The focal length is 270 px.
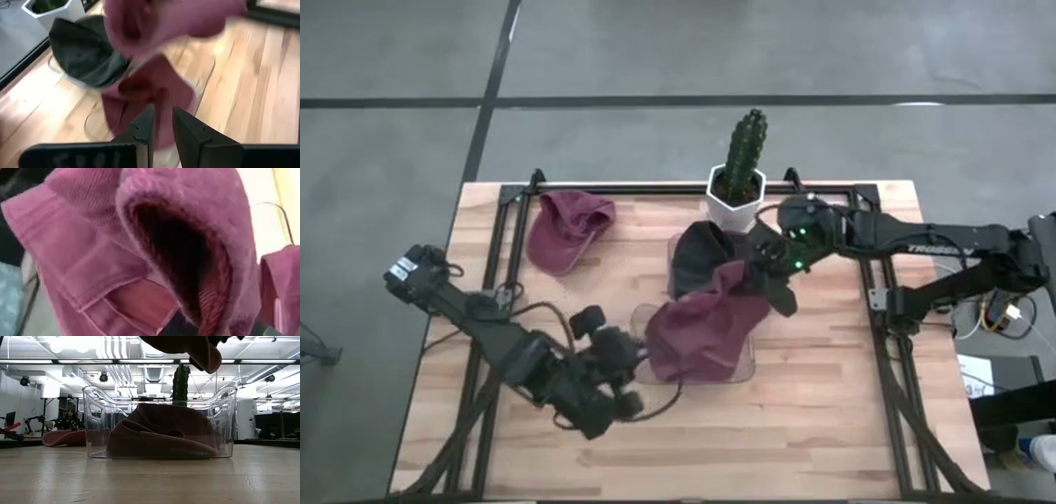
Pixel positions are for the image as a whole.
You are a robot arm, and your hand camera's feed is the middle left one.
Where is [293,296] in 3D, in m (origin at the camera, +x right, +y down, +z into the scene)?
(0.141, 0.044, 0.245)

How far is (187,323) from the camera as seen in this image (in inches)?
3.00

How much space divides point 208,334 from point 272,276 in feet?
0.645

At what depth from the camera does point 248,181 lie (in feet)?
1.599

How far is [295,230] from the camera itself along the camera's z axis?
37.8 centimetres

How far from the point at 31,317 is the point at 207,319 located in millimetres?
2513

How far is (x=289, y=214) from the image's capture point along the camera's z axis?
39.9cm

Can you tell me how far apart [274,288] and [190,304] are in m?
0.194

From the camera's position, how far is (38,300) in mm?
2393

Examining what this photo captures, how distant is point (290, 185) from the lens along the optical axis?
16.80 inches

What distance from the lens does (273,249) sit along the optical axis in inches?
15.13

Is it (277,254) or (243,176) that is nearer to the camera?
(277,254)

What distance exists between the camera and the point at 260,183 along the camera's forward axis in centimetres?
46.9

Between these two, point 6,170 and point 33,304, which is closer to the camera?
point 6,170

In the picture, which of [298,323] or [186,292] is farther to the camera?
[298,323]

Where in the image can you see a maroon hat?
(147, 229)

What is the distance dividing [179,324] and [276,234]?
373mm

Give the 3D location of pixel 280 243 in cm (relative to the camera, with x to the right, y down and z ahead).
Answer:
(19.7, -1.4, 38.3)
